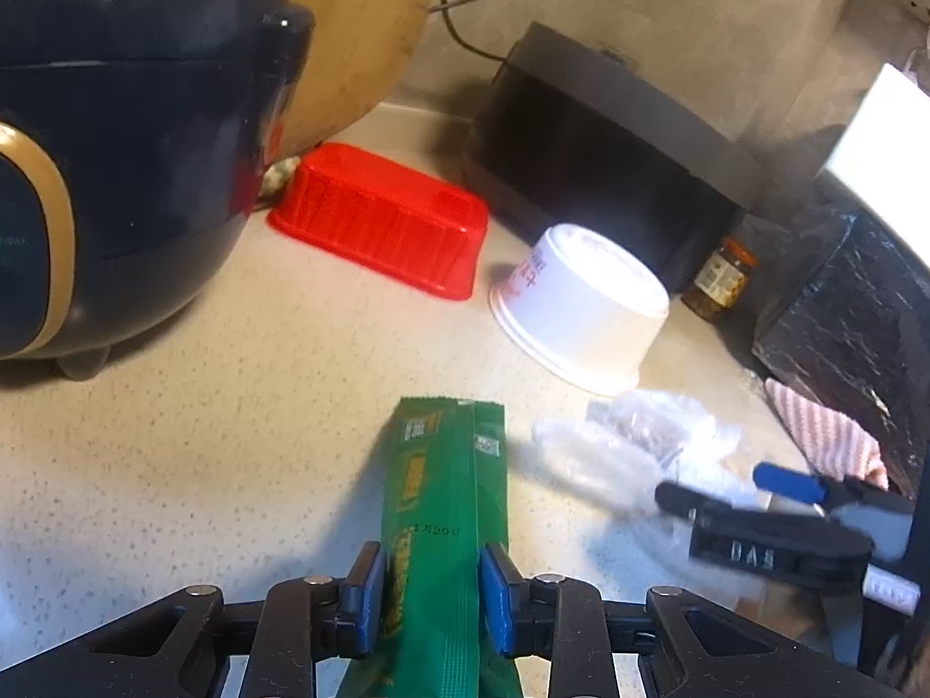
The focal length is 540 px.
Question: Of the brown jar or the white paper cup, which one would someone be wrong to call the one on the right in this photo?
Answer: the white paper cup

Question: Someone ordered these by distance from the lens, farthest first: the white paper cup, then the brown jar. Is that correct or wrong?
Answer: wrong

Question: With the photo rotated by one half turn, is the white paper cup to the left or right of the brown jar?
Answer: right

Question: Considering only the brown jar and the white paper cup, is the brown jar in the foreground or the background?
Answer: the background

